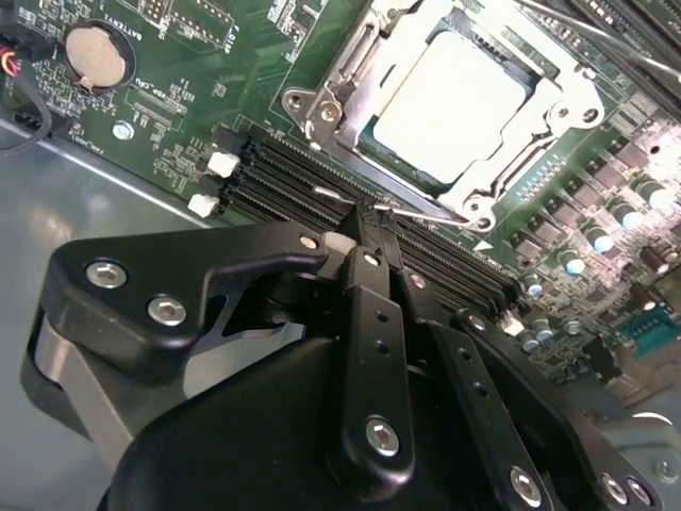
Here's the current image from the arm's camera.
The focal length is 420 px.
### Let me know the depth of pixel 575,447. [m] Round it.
0.08 meters

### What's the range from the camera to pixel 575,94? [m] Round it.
0.15 meters

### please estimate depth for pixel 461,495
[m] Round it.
0.07 meters

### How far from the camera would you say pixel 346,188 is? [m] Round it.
0.17 meters

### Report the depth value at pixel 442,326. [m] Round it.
0.10 meters

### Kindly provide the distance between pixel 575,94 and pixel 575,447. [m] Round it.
0.12 meters

